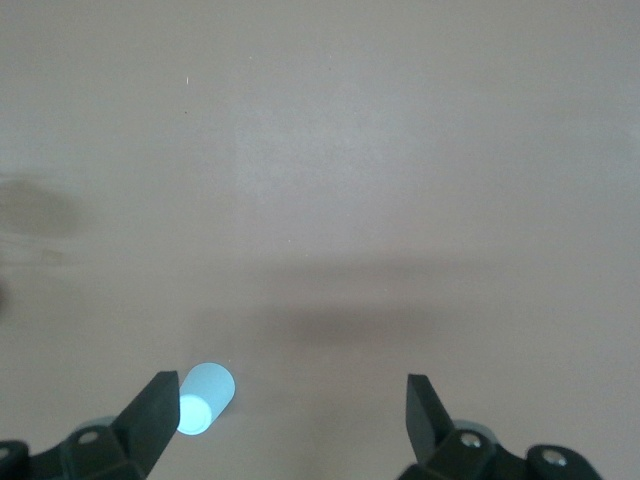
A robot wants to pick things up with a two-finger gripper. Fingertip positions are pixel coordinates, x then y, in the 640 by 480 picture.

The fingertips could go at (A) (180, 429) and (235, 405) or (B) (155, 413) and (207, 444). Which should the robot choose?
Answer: A

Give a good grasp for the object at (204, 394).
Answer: [[177, 382], [227, 417]]

